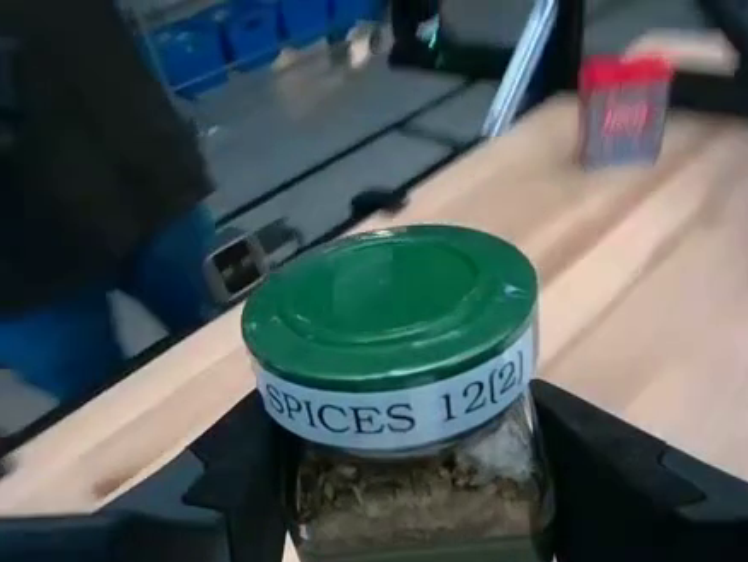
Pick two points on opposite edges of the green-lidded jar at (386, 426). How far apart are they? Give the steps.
Physical span ≈ 3.7 cm
Opposite edges: (293, 433), (533, 416)
Span in the image = √((533 - 293)² + (433 - 416)²) = 241 px
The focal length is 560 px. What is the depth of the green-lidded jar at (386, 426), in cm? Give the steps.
Depth = focal length · physical span / span in the image = 560 · 3.7 / 241 = 8.6 cm
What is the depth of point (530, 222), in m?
0.457
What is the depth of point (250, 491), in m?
0.077
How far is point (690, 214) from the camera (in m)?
0.422
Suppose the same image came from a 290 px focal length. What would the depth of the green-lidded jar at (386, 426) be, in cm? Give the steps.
Depth = focal length · physical span / span in the image = 290 · 3.7 / 241 = 4.5 cm
